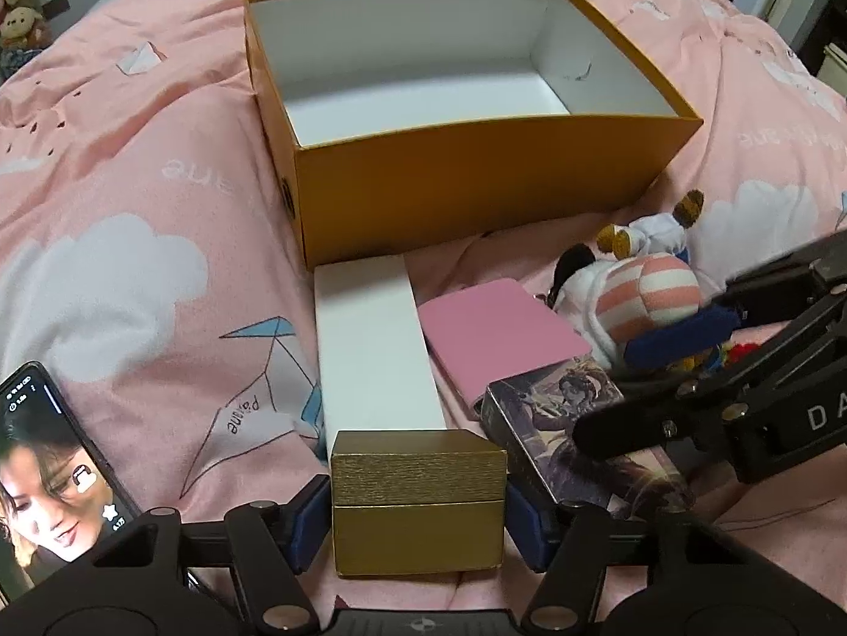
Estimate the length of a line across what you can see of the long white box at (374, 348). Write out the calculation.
True span ≈ 5.9 cm
Endpoints: (319, 360), (423, 339)
Span in pixels = √((423 − 319)² + (360 − 339)²) = 106 px
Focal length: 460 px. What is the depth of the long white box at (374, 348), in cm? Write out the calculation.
Distance = focal length × true span / span in pixels = 460 × 5.9 / 106 = 25.6 cm
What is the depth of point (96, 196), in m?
0.187
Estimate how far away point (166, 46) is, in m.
0.308
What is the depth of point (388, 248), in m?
0.288
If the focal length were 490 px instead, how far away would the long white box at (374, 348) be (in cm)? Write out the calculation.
Distance = focal length × true span / span in pixels = 490 × 5.9 / 106 = 27.3 cm
